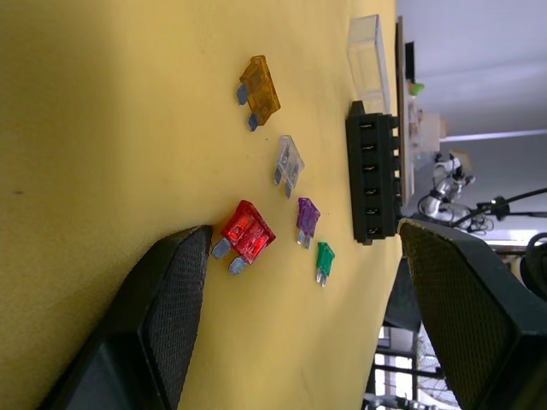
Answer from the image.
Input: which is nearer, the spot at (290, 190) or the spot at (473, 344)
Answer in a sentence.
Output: The spot at (473, 344) is closer to the camera.
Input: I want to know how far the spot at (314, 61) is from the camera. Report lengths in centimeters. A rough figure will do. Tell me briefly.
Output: 19 cm.
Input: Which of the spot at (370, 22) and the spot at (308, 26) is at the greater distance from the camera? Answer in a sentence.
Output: It would be the spot at (370, 22).
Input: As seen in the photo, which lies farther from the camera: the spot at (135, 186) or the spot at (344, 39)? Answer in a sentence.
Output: The spot at (344, 39) is the farther one.
